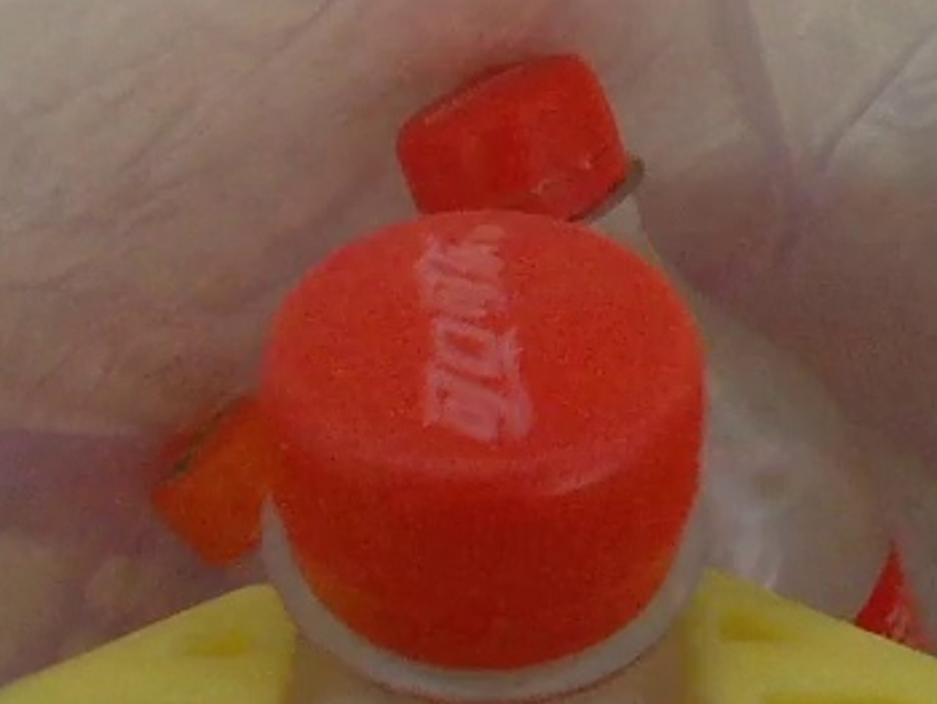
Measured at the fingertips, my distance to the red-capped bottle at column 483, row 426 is 3.9 centimeters.
